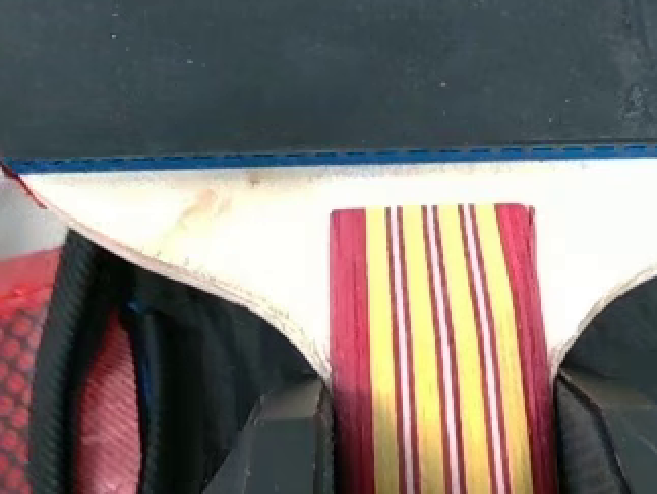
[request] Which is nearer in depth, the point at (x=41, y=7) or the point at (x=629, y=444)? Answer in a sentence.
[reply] Between the point at (x=41, y=7) and the point at (x=629, y=444), the one more in the foreground is the point at (x=629, y=444).
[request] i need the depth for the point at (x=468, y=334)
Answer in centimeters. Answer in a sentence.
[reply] The distance from the camera to the point at (x=468, y=334) is 8.9 centimeters.
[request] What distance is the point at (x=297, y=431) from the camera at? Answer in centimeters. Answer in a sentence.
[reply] The camera is separated from the point at (x=297, y=431) by 7.5 centimeters.
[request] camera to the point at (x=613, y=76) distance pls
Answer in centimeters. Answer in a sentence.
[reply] The z-distance from the camera to the point at (x=613, y=76) is 10.9 centimeters.
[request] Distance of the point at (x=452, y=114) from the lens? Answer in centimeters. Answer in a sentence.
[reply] From the viewpoint of this photo, the point at (x=452, y=114) is 10.8 centimeters away.
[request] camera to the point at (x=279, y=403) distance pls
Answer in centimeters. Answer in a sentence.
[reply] The distance from the camera to the point at (x=279, y=403) comes out to 8.3 centimeters.
